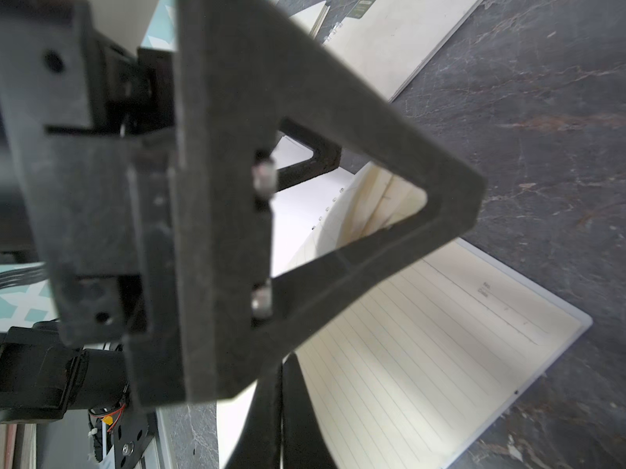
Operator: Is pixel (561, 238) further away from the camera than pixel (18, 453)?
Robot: no
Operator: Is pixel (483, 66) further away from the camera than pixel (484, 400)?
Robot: yes
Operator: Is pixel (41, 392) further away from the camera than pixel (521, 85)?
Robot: yes
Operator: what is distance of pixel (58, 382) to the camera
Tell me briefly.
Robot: It's 24.6 cm away.
